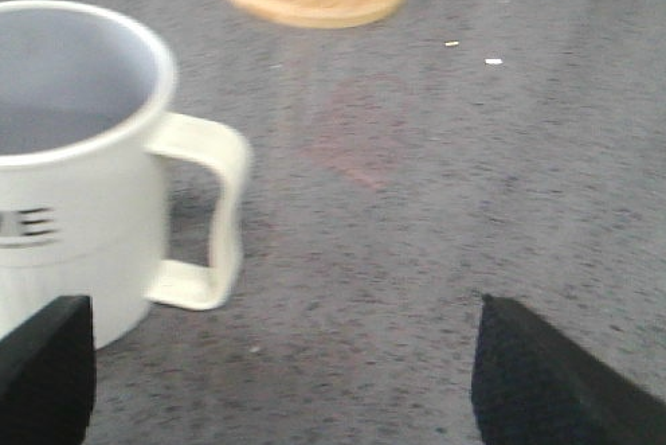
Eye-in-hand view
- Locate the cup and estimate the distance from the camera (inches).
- (x=34, y=167), 6.5 in
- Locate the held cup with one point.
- not visible
